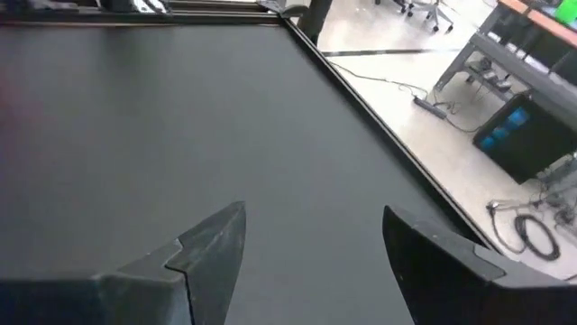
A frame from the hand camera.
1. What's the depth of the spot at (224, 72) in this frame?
Maybe 548 millimeters.
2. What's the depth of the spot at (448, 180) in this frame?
Maybe 1892 millimeters.
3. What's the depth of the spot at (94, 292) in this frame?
Maybe 35 millimeters.
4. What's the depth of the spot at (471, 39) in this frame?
Maybe 2362 millimeters.
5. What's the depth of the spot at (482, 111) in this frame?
Maybe 2638 millimeters.
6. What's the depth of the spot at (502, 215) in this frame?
Maybe 1829 millimeters.
